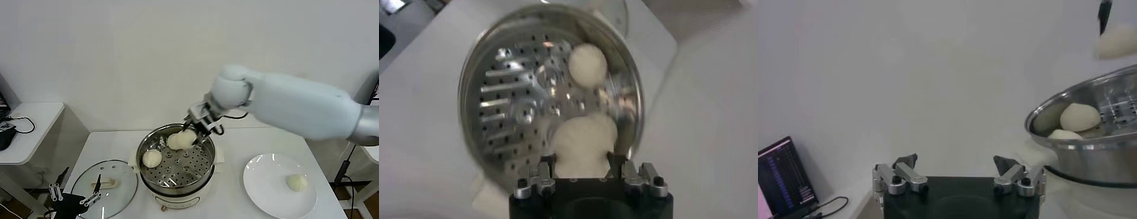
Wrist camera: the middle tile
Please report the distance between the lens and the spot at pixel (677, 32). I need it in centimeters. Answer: About 79.9 cm
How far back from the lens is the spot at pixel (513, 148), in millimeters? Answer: About 352 mm
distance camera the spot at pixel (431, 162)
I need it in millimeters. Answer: About 415 mm
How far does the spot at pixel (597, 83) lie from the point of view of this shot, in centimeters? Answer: About 40.1 cm
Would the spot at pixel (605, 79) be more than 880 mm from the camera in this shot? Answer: No
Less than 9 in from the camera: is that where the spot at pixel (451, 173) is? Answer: No
